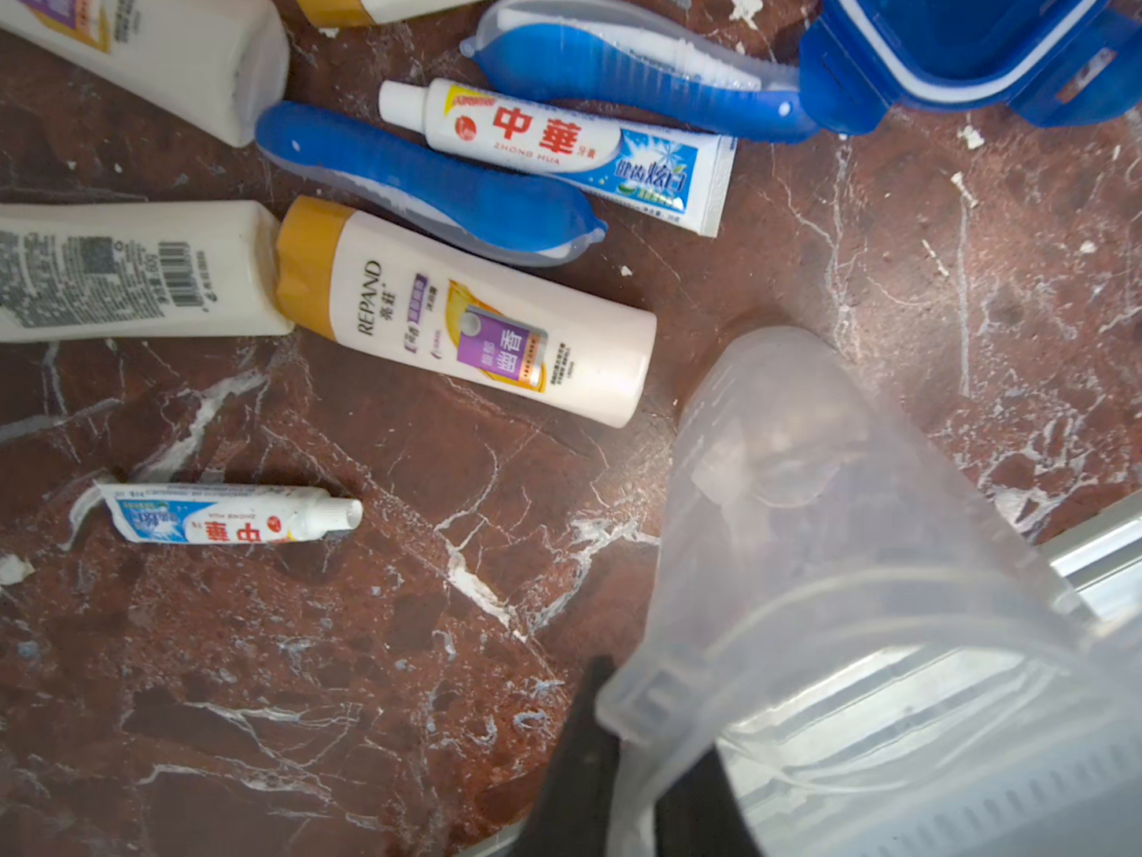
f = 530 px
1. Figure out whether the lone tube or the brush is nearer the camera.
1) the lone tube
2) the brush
2
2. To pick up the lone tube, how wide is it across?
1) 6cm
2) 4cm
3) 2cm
3
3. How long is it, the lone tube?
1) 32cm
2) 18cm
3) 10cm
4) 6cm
3
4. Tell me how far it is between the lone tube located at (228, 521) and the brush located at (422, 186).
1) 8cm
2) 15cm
2
